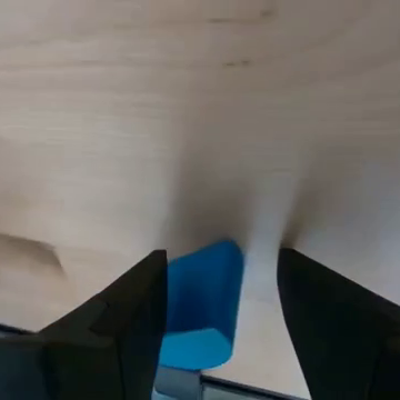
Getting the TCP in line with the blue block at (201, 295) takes 0.6 cm to the left and 0.6 cm down.
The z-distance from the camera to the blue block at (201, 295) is 10.4 cm.
